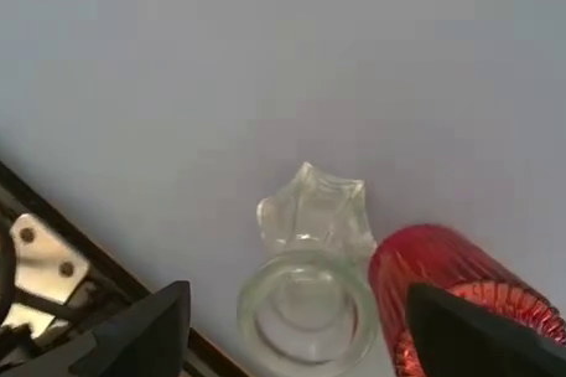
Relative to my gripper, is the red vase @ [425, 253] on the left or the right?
My answer: right.

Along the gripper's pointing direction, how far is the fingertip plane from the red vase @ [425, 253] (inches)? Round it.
3 inches from the fingertips.

